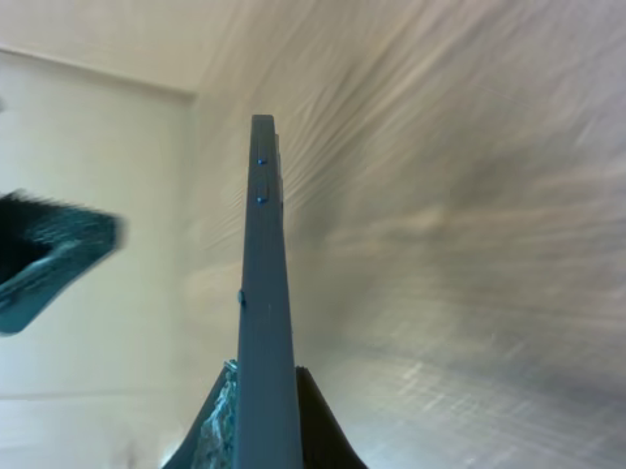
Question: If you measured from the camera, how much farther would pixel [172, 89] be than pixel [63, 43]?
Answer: Depth-wise, pixel [172, 89] exceeds pixel [63, 43] by 143 mm.

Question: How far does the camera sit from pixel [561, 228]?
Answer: The distance from the camera to pixel [561, 228] is 169 mm.

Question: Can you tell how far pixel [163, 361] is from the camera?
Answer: Looking through the camera, pixel [163, 361] is about 822 mm away.

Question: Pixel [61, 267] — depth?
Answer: From the lens, pixel [61, 267] is about 176 mm away.

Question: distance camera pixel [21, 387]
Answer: Seen from the camera, pixel [21, 387] lies at a depth of 701 mm.

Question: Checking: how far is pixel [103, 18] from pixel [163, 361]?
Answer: As the crow flies, pixel [103, 18] to pixel [163, 361] is 623 mm.

